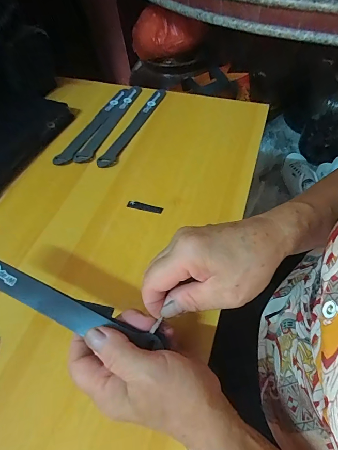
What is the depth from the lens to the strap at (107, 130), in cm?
47.9
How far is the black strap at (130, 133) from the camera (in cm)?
47.0
